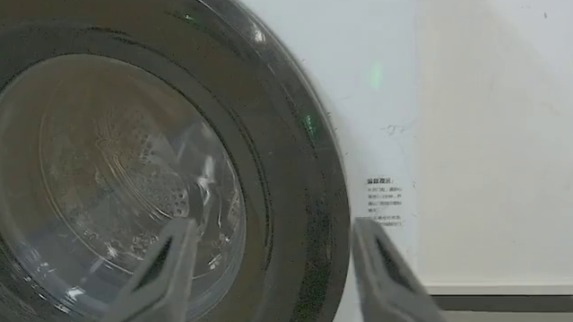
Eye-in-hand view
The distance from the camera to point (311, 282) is 38.2 cm.
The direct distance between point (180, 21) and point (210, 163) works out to 14.6 cm.
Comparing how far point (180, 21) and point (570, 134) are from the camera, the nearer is point (180, 21).
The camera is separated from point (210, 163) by 44.7 cm.
